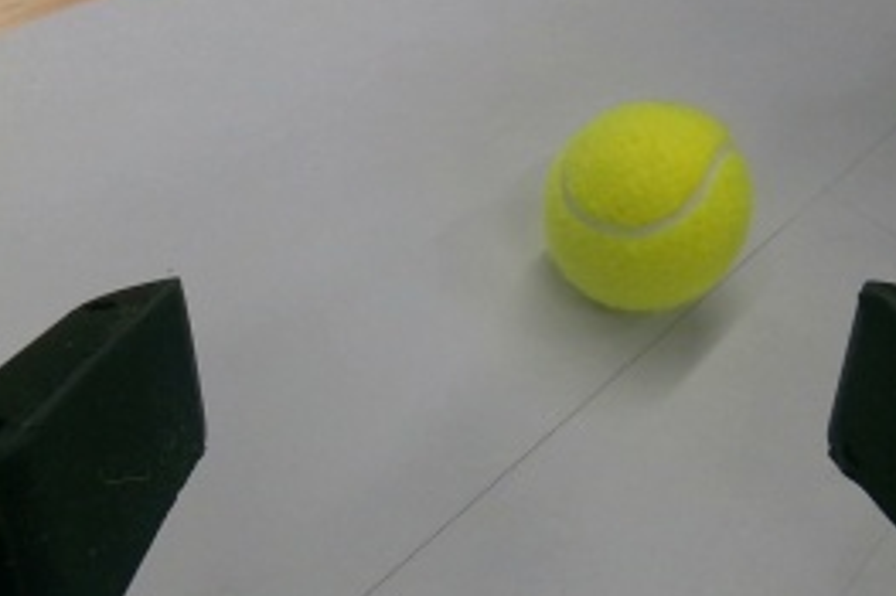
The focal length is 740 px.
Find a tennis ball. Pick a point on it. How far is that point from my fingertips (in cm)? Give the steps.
Where the fingertips would meet: at (502, 349), depth ≈ 10.8 cm
Tennis ball: at (649, 182), depth ≈ 21.0 cm
Forward = object depth − fingertip depth = 21.0 − 10.8 = 10.2 cm
Right of the fingertips ≈ 4.6 cm
Down from the fingertips ≈ -5.2 cm
Distance = √(forward² + right² + down²) = √(10.2² + 4.6² + (-5.2)²) = 12.3 cm
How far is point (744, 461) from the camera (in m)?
0.231
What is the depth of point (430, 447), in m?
0.223
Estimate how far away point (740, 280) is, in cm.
27.5
